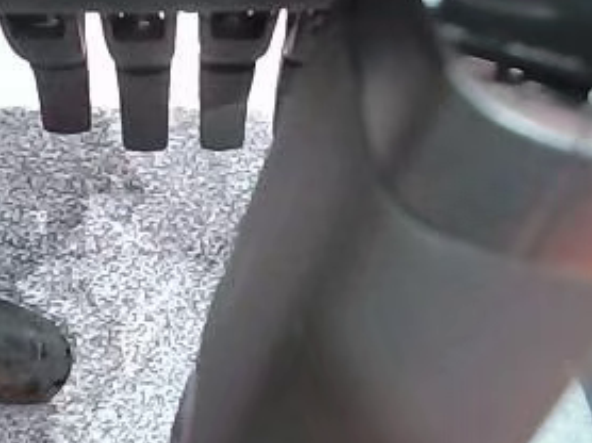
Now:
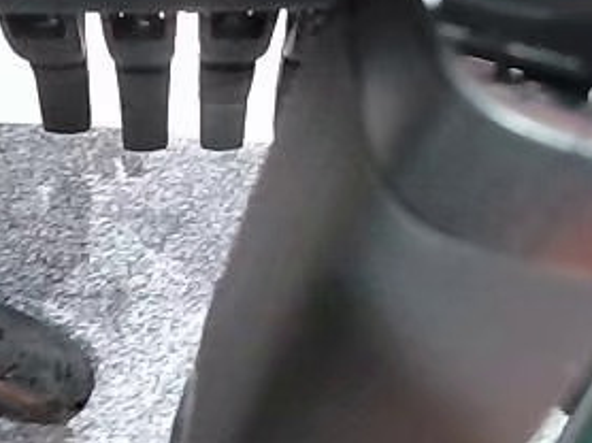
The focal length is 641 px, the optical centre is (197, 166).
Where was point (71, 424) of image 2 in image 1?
[54, 401]
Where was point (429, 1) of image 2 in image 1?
on the gripper
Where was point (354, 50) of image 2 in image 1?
on the gripper
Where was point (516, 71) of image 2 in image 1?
on the gripper
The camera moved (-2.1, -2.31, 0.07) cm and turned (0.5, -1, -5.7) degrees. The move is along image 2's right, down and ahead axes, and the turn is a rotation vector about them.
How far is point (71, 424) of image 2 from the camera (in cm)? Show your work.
Match in image 1: (54, 401)
Lens distortion: small
With the camera's turn undone = (54, 401) rotated by (-0.5, 1, 5.7) degrees = (42, 392)
Shift in y = 392 - 424 = -32 px
Pixels from centre = 392 - 166 = 226 px
Depth = (focal length · move down - pixels from centre · move ahead) / shift = (641 · (-2.31) - 226 · 0.07) / (-32) = (-1480.71 - 15.82) / (-32) = -1496.53 / (-32) = 46.8 cm
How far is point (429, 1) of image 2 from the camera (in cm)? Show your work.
Match in image 1: it moves with the camera, so can't triangulate
Depth ≈ 5.2 cm
